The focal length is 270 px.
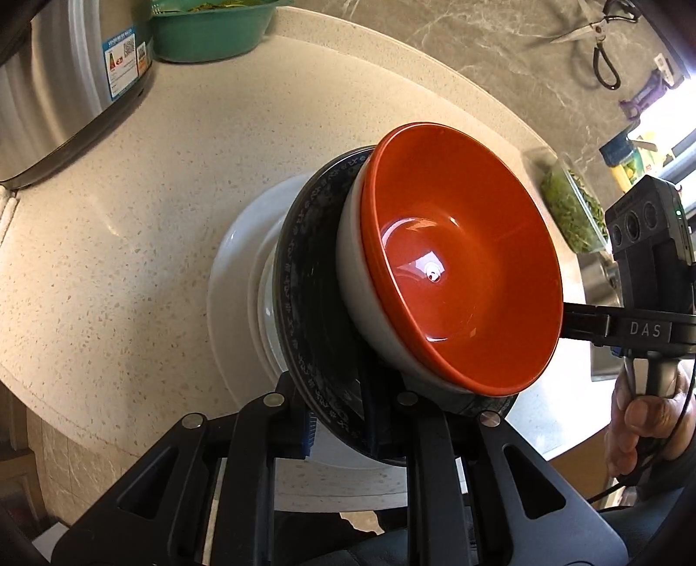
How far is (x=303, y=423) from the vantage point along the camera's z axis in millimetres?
73

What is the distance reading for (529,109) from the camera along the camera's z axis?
1.151 ft

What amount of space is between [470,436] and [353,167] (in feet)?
0.360

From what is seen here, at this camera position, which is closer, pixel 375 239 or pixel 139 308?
pixel 375 239

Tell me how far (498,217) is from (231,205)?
0.581ft

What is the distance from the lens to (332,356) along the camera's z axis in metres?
0.091

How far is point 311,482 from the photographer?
0.144m

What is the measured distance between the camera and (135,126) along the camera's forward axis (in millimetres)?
171

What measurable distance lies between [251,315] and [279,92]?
24.9cm

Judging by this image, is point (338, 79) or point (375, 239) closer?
point (375, 239)

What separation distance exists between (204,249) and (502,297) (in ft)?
0.604

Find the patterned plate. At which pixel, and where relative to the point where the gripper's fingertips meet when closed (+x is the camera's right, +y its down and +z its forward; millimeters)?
(304, 304), offset (-12, -29, -42)

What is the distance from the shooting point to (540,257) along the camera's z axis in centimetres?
11.2

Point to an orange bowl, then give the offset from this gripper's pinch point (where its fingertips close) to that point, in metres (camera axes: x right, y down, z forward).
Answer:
(460, 278), offset (0.060, -0.039, -0.003)

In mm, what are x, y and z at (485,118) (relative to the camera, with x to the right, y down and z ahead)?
(277, -328, 395)

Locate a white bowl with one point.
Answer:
(352, 278)

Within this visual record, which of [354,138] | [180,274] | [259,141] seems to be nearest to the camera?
[180,274]

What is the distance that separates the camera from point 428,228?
129 mm

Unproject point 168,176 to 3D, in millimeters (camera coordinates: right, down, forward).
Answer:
(-139, -89, 172)

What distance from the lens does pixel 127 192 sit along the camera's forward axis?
0.155m
